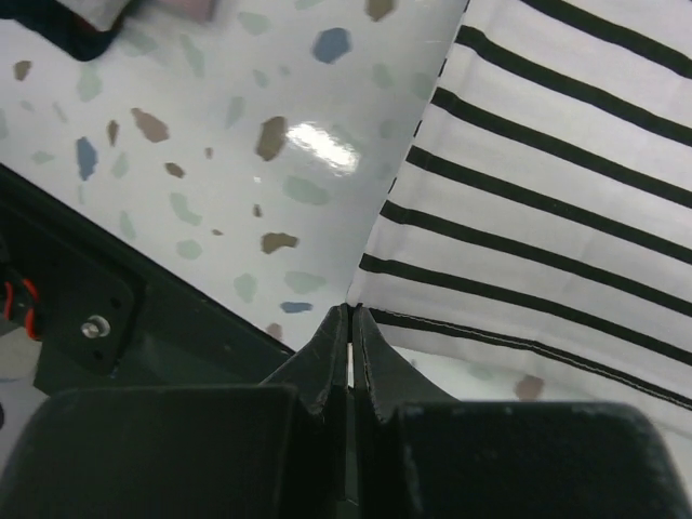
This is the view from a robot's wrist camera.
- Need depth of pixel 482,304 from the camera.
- 18.1 cm
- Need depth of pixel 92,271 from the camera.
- 22.1 cm
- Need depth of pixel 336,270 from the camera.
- 20.0 cm
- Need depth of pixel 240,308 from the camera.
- 22.0 cm
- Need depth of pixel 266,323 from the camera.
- 21.9 cm
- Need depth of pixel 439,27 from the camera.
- 15.6 cm
